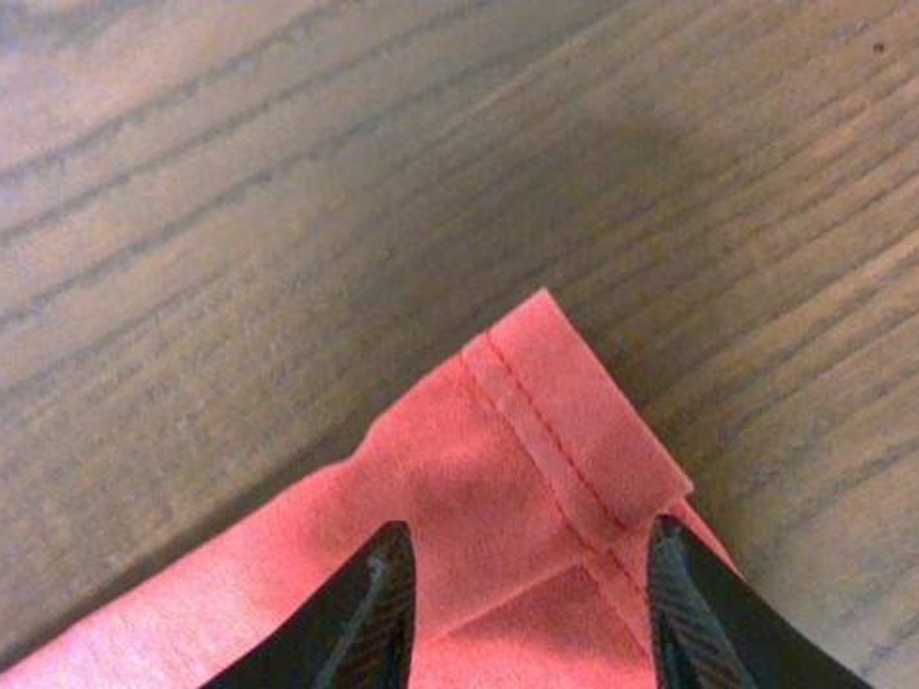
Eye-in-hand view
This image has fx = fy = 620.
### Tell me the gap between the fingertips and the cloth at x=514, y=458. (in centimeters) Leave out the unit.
2.0

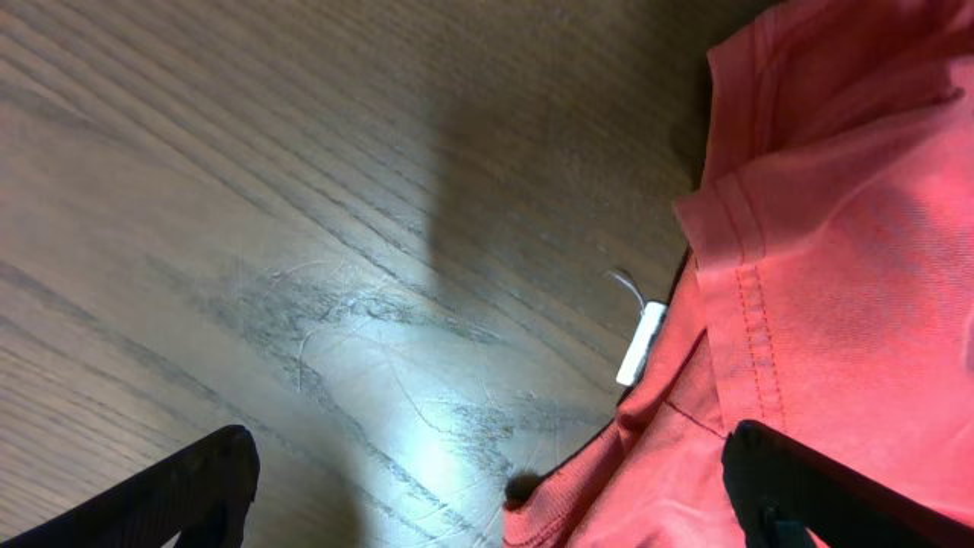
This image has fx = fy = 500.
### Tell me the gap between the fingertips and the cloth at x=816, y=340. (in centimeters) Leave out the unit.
11.1

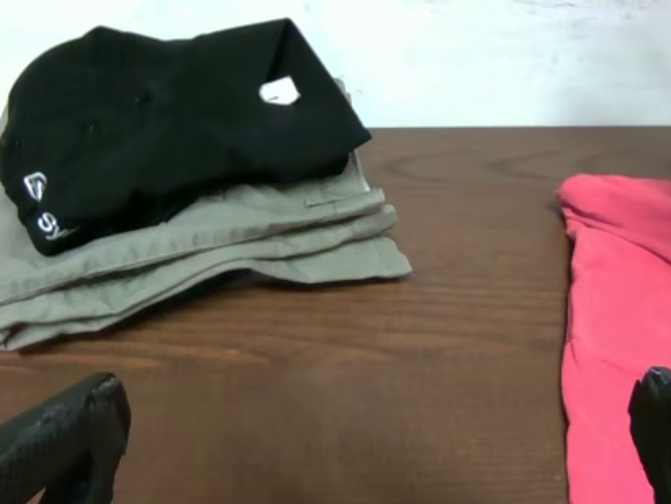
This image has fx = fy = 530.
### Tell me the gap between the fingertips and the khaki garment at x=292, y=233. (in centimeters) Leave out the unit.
26.6

